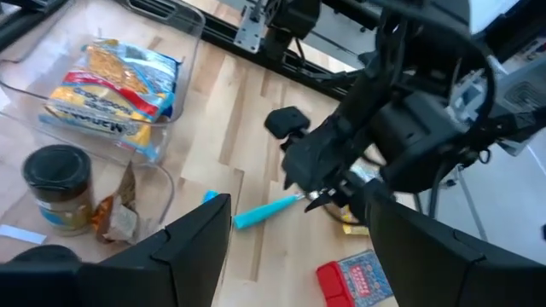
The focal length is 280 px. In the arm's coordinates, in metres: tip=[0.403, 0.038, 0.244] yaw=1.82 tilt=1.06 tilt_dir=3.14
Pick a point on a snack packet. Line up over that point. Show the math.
Snack packet: pixel (118, 84)
Spot straight below the gripper: below the image
Offset right in the image ≈ -0.141 m
Offset up in the image ≈ 0.225 m
Image right, in the arm's axes = (cos(yaw), sin(yaw)) = (cos(1.82), sin(1.82)) = (-0.247, 0.969)
Image up, in the arm's axes = (-sin(yaw), cos(yaw)) = (-0.969, -0.247)
Move = offset right × image right + offset up × image up = -0.141 × (-0.247, 0.969) + 0.225 × (-0.969, -0.247) = (-0.183, -0.192) m
Goal = tip + move = (0.403, 0.038) + (-0.183, -0.192) = (0.220, -0.154) m
Distance to move = √((-0.183)² + (-0.192)²) = 0.265 m
Already lined up (within 0.02 m)? 0.265 ≥ 0.02, so no
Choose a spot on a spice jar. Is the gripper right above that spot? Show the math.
Spice jar: pixel (57, 165)
Spot straight below the gripper: below the image
Offset right in the image ≈ -0.137 m
Offset up in the image ≈ 0.075 m
Image right, in the arm's axes = (cos(yaw), sin(yaw)) = (cos(1.82), sin(1.82)) = (-0.247, 0.969)
Image up, in the arm's axes = (-sin(yaw), cos(yaw)) = (-0.969, -0.247)
Move = offset right × image right + offset up × image up = -0.137 × (-0.247, 0.969) + 0.075 × (-0.969, -0.247) = (-0.039, -0.151) m
Goal = tip + move = (0.403, 0.038) + (-0.039, -0.151) = (0.364, -0.113) m
Distance to move = √((-0.039)² + (-0.151)²) = 0.156 m
Lined up (within 0.02 m)? 0.156 ≥ 0.02, so no
